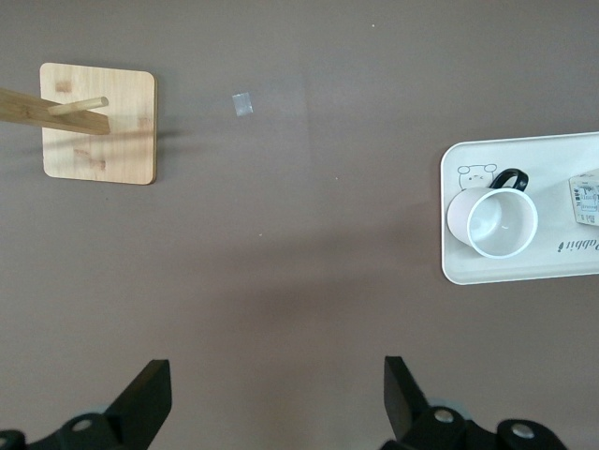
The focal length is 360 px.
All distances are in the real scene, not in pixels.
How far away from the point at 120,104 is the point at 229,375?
0.452 m

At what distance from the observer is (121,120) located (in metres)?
0.521

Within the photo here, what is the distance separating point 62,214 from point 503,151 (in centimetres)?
67.8

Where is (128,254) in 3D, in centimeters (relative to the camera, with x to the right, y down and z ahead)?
(-27.1, 4.0, 56.4)

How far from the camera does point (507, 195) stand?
50.6cm

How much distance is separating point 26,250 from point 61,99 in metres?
0.239

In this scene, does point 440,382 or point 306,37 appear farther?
point 440,382

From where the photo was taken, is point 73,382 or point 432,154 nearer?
point 432,154

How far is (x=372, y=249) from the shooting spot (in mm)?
567

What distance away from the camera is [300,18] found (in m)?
0.509

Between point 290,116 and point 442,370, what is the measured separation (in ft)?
1.570

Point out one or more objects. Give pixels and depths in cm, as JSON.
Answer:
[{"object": "cup", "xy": [491, 221], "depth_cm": 56.2}, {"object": "tray", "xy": [468, 271], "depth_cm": 57.2}]

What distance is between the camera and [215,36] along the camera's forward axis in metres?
0.511

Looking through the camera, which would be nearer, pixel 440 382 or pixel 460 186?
pixel 460 186

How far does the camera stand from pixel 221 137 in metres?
0.535

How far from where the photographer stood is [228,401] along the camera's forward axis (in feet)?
1.996

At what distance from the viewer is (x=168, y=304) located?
1.897ft

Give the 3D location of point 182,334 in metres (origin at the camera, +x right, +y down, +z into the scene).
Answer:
(-0.196, 0.170, 0.587)
